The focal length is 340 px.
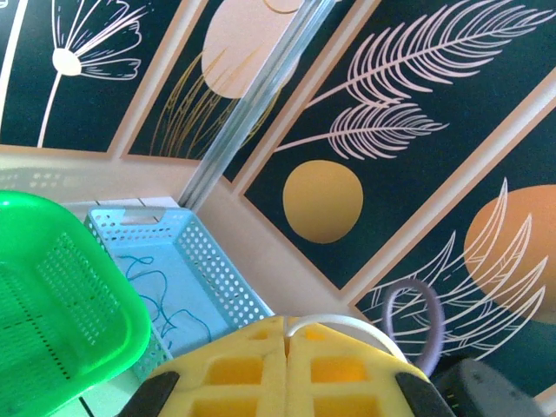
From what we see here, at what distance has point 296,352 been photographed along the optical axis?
7.1 centimetres

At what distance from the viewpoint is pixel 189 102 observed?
645mm

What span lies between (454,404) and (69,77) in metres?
0.534

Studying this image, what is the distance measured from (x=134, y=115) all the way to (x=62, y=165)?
0.137m

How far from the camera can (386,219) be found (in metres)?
0.670

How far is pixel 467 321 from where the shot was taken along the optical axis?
2.026ft

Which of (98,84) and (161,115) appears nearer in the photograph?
(98,84)

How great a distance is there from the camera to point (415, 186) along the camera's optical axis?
64.0cm

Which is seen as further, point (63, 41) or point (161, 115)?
point (161, 115)

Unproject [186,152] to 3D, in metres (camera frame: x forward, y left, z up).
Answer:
(0.747, 0.196, 0.126)

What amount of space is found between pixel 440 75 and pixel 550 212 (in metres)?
0.291

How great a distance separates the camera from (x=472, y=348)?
617mm

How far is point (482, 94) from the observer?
22.71 inches

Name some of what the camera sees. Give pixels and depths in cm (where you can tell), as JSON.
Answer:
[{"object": "dark blue cable", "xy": [161, 307]}, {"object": "white cable", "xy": [343, 319]}, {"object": "green basket", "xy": [52, 296], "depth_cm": 43.5}, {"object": "blue basket", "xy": [218, 270], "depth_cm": 62.2}]

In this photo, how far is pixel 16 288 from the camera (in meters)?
0.425

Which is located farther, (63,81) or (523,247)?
(523,247)

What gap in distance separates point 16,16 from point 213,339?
49.1 centimetres

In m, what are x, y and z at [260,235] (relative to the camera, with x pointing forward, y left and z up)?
(0.801, 0.038, -0.059)
